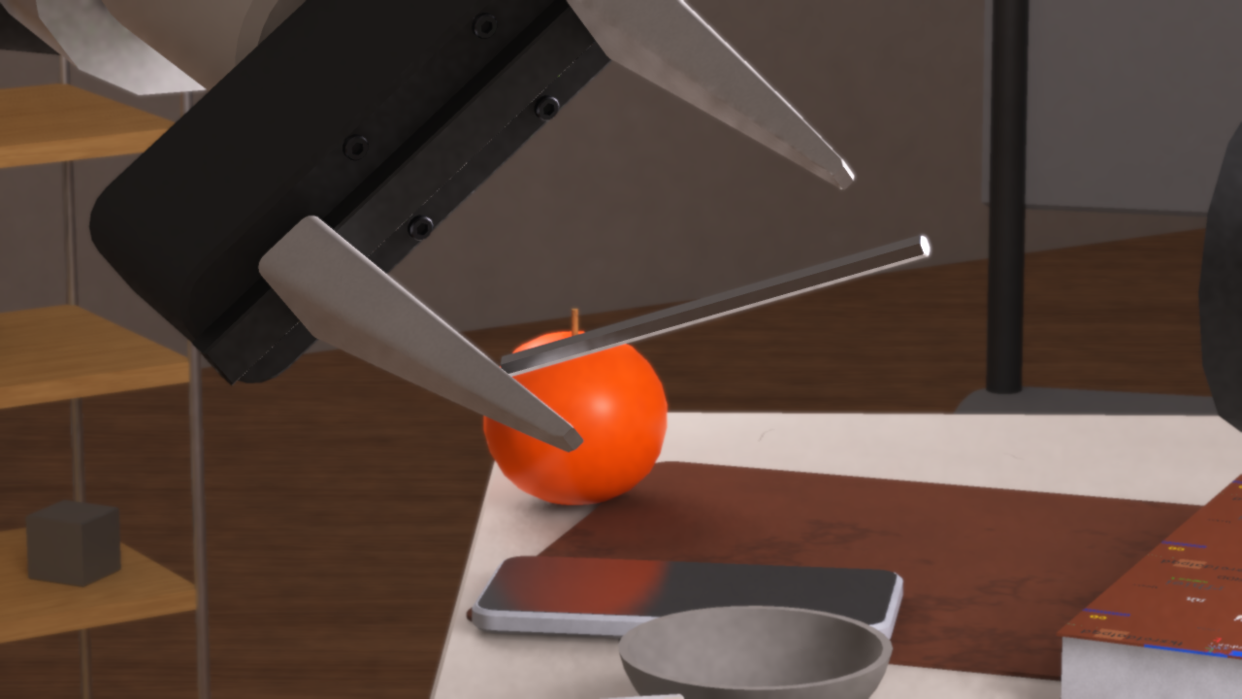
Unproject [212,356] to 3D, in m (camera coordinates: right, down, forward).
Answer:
(-0.077, 0.001, 0.757)

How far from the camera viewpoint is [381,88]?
2.502ft

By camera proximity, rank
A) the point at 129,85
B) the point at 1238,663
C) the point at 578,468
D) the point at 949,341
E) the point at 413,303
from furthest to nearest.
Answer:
the point at 949,341 → the point at 578,468 → the point at 1238,663 → the point at 129,85 → the point at 413,303

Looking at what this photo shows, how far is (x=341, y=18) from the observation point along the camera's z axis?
78.6 centimetres

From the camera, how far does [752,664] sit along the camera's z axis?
1316 mm

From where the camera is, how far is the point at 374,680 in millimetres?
3901

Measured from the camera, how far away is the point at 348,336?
0.74 m

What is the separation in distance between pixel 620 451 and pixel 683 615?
20.4cm

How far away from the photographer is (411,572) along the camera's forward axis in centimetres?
425.4

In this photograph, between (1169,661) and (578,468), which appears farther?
(578,468)

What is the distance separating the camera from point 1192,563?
137.2 cm

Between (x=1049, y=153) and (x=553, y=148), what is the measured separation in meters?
2.31

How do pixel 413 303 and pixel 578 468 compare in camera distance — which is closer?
pixel 413 303

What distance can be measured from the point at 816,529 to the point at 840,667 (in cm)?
20.4

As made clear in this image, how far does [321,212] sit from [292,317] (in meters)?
0.02

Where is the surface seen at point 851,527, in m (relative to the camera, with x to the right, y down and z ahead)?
(0.086, 0.067, 1.506)

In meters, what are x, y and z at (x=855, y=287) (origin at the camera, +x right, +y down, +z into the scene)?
(0.325, -0.085, 5.578)

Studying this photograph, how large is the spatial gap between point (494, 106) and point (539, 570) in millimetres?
669

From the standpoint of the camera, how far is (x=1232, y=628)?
1.30 meters

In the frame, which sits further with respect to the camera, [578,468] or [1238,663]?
[578,468]

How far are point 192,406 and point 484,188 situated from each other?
94.35 inches

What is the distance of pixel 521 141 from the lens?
2.563ft

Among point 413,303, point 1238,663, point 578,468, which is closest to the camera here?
point 413,303
